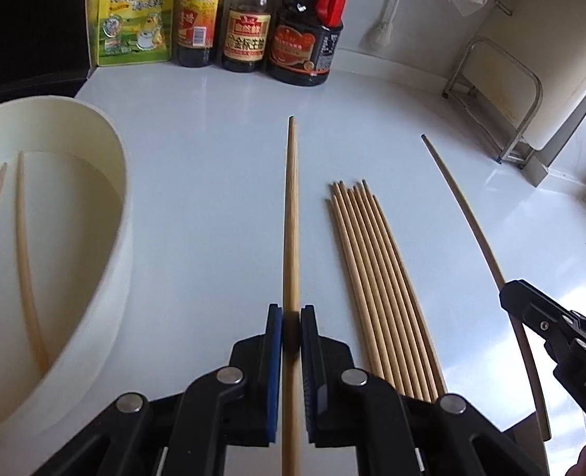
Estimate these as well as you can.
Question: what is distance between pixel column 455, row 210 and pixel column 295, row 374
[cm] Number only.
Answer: 31.9

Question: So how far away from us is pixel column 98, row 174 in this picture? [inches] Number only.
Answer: 9.2

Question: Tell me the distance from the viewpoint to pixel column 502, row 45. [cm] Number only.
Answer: 41.8

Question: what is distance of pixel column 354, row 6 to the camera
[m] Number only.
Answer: 0.442

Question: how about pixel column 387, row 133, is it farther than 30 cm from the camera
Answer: yes

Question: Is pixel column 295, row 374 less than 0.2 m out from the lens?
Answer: yes

